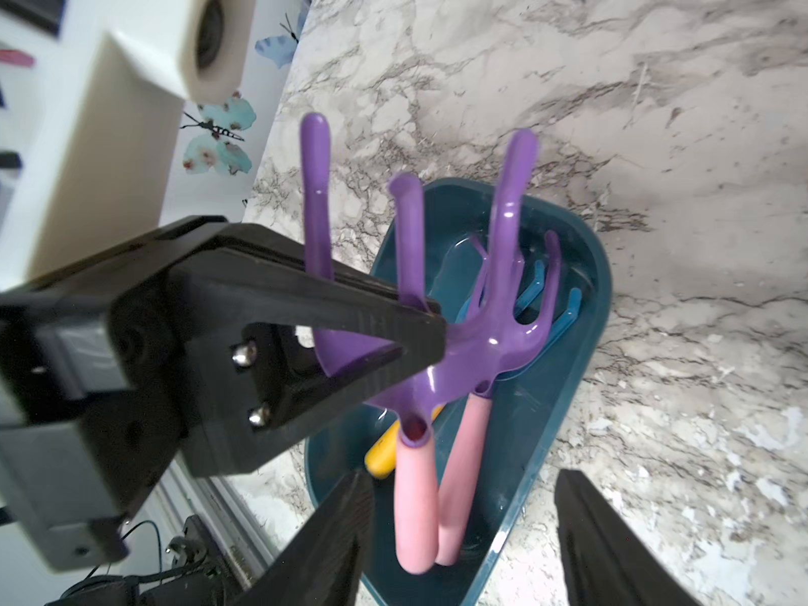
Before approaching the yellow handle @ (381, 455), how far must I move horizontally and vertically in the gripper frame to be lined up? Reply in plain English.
The gripper should go 0.059 m to the left and 0.139 m down.
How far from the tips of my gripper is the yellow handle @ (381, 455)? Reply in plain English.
The yellow handle @ (381, 455) is 0.199 m away.
